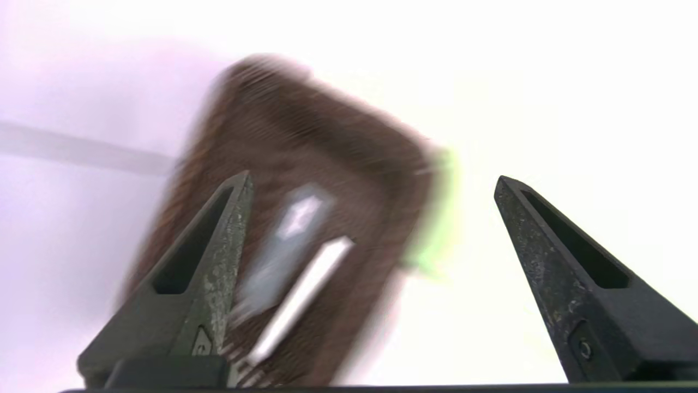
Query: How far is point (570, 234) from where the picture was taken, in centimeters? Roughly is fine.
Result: About 9 centimeters from the camera.
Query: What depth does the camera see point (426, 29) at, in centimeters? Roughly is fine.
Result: I'd estimate 34 centimeters.
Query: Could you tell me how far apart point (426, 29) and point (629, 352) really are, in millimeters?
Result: The distance is about 332 millimeters.
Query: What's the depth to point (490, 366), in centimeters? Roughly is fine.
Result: 28 centimeters from the camera.
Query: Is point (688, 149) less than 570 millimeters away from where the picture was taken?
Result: yep
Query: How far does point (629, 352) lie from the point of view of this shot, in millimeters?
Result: 65 millimeters from the camera.
